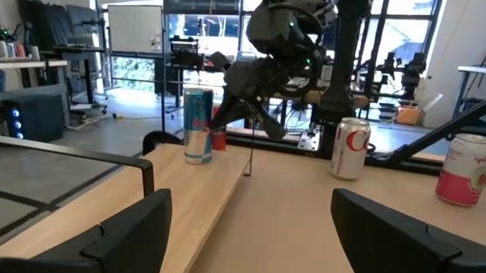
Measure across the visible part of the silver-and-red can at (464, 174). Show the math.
Physical size ≈ 12.5 cm
Edges: (455, 203), (477, 136)
Size in the image = sqrt((477 - 455)^2 + (203 - 136)^2) = 71 px
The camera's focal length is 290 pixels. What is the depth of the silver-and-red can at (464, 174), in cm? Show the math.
Distance = focal length * physical size / size in the image = 290 * 12.5 / 71 = 51.1 cm
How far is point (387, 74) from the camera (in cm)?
219.8
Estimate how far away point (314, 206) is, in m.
0.512
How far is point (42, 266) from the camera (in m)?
0.043
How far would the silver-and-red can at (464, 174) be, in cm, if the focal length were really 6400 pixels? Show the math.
Distance = focal length * physical size / size in the image = 6400 * 12.5 / 71 = 1126.8 cm
